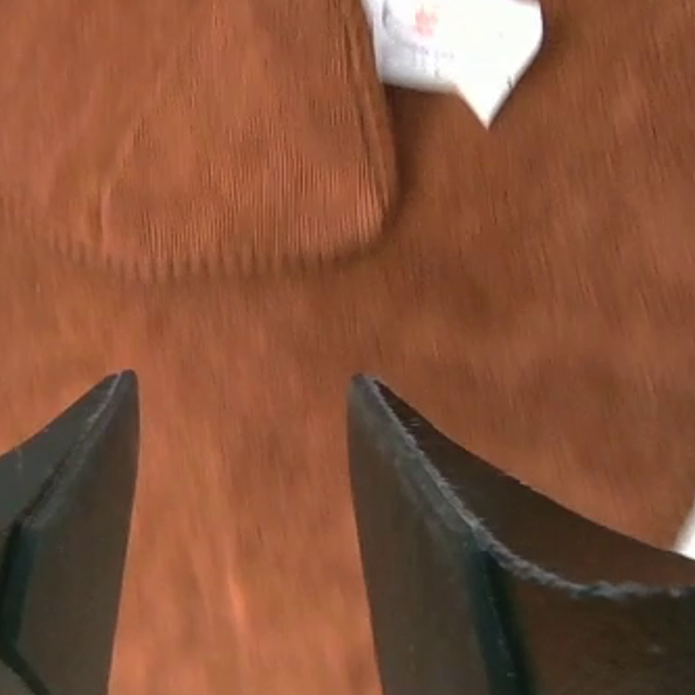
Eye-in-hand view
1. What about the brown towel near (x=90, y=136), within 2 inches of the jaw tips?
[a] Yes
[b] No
b
